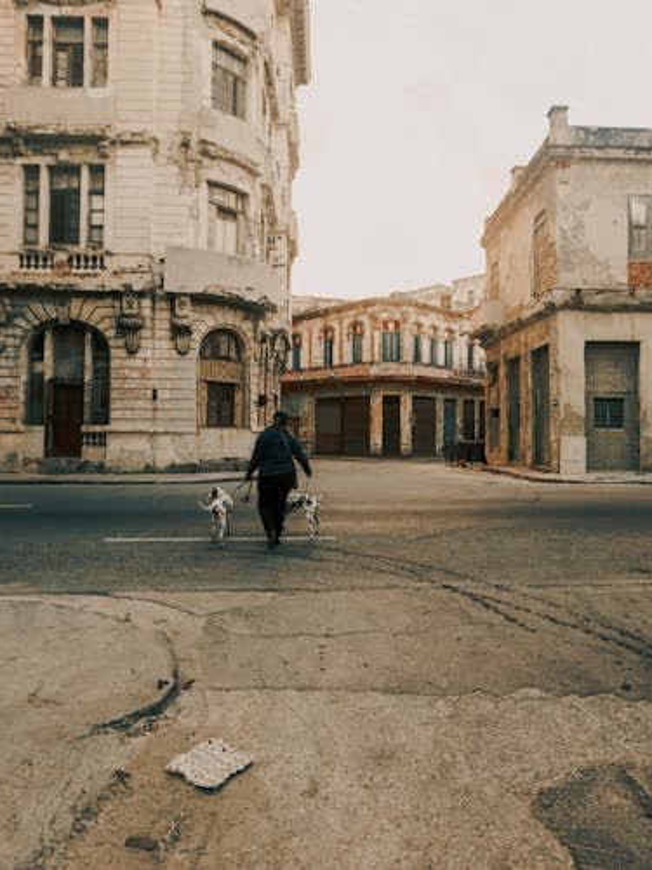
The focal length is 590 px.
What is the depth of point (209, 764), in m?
2.50
